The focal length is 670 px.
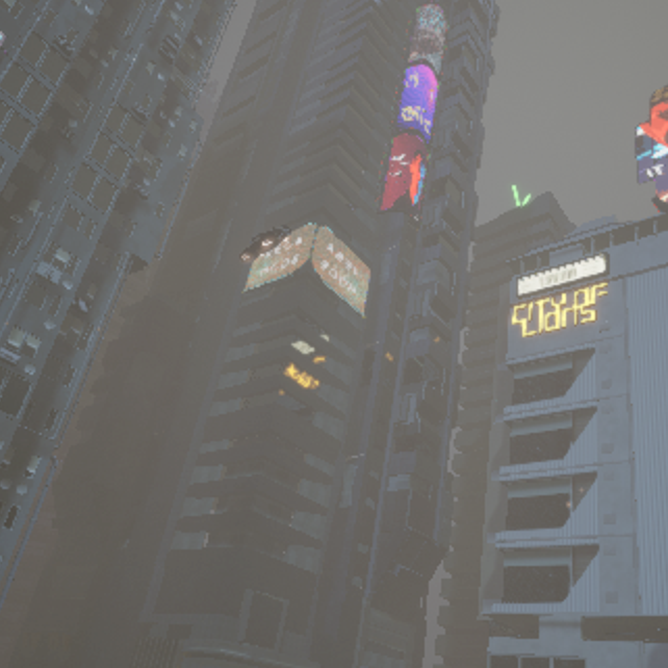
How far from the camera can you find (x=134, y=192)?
5077 centimetres

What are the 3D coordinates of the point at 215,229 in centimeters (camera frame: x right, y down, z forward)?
(-1175, -1046, 7142)

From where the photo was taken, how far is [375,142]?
77223 millimetres

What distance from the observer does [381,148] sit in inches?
3070

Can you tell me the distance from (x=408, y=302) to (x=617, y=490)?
28835 mm

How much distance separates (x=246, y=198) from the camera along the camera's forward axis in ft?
239

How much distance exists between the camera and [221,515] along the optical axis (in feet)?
174

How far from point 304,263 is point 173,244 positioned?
19.4 m

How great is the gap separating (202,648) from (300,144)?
53.2 metres

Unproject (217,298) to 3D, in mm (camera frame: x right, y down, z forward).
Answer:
(-10818, -3174, 66319)

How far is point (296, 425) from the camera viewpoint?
187 feet

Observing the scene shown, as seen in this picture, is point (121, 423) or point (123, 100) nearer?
point (123, 100)

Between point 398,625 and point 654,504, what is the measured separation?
2394cm

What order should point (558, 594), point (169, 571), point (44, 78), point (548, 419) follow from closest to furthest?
point (44, 78)
point (558, 594)
point (169, 571)
point (548, 419)

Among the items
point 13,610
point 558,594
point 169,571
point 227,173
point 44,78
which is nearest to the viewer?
point 44,78

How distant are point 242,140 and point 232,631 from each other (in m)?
53.0

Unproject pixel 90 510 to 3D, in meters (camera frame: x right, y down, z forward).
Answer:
(-19.33, 14.50, 55.57)

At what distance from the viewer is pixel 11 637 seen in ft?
213

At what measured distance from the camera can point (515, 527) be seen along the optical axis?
5475 cm

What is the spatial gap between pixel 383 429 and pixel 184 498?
1850 cm

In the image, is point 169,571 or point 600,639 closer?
point 600,639

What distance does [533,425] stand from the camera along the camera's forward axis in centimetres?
5867

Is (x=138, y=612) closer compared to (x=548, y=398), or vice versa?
(x=138, y=612)
